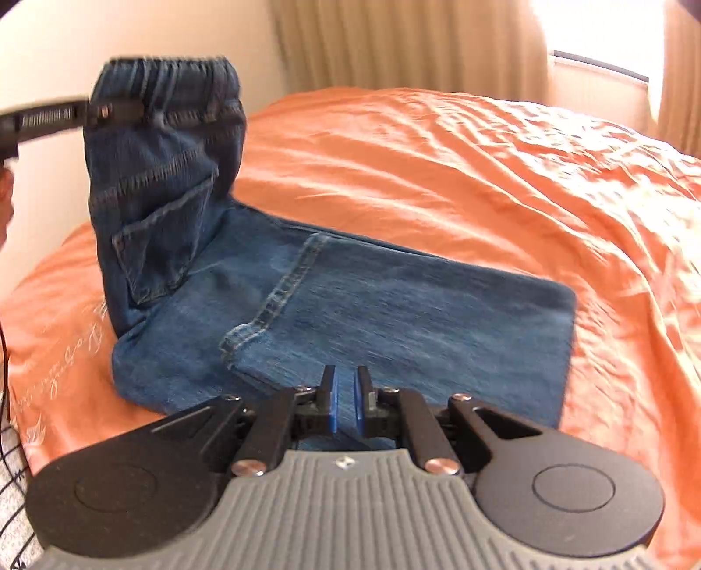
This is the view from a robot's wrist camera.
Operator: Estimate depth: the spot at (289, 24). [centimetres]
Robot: 133 cm
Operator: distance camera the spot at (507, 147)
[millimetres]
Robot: 508 mm
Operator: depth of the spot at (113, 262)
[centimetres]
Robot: 26 cm
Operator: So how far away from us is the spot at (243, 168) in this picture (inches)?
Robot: 23 in
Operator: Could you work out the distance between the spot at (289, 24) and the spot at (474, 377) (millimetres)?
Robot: 1958 mm
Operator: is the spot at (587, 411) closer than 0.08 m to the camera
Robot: nope
